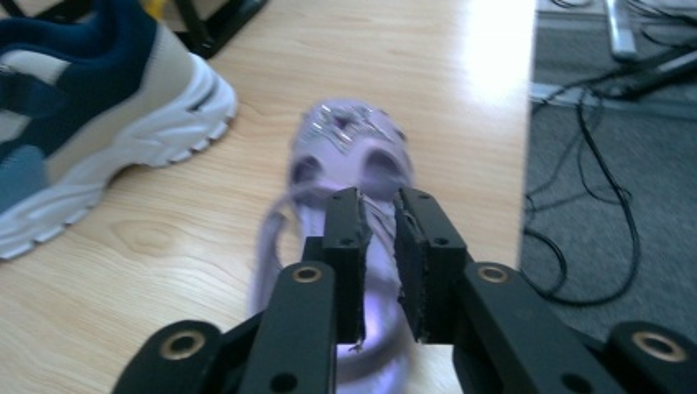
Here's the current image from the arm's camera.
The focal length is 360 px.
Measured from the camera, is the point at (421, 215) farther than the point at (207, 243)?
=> no
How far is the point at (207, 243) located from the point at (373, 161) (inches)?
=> I get 4 inches.
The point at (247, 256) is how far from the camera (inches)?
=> Around 8 inches.
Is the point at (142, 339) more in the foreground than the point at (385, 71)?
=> yes
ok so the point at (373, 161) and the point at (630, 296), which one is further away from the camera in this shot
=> The farther one is the point at (630, 296).
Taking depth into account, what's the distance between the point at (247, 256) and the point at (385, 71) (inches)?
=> The distance is about 8 inches.
